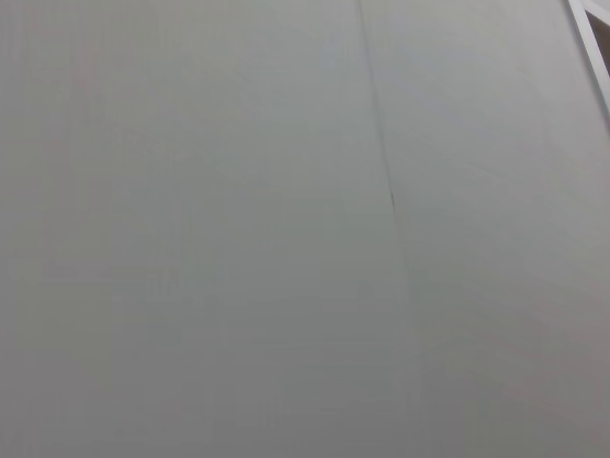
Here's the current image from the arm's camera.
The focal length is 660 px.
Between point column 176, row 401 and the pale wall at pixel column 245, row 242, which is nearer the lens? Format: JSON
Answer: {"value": "point column 176, row 401"}
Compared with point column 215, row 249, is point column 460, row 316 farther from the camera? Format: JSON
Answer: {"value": true}
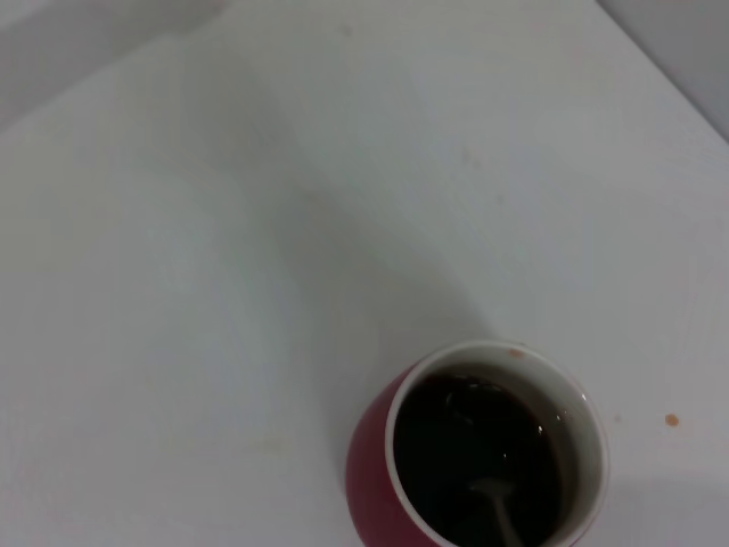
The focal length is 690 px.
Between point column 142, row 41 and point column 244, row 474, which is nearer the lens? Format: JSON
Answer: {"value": "point column 244, row 474"}
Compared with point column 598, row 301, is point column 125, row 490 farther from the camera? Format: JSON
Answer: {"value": false}
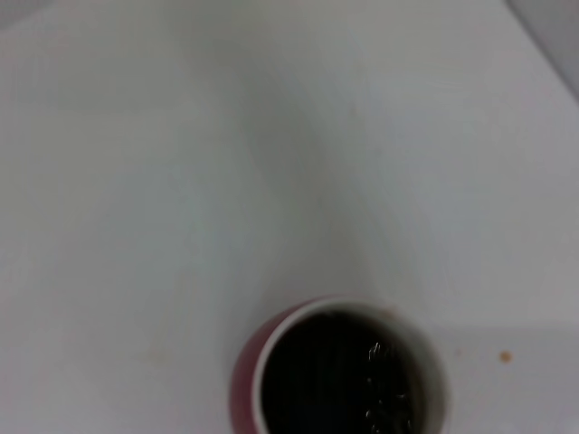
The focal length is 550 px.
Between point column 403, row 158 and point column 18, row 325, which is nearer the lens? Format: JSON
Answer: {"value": "point column 18, row 325"}
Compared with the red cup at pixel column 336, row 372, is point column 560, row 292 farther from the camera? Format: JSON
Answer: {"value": true}
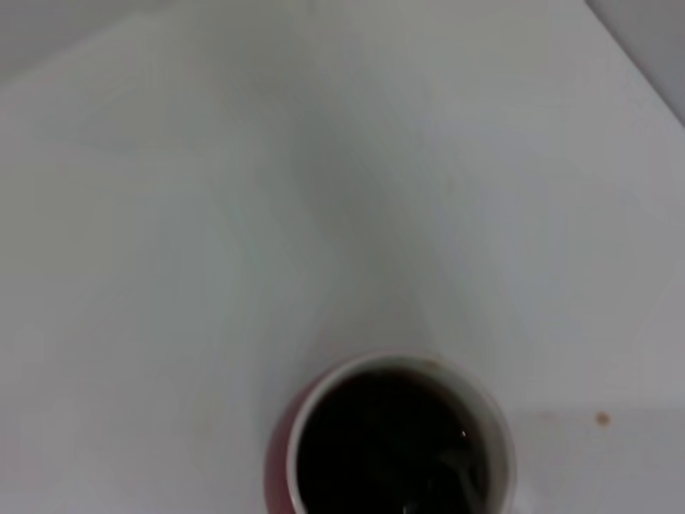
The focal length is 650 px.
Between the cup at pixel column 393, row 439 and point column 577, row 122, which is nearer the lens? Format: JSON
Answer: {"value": "cup at pixel column 393, row 439"}
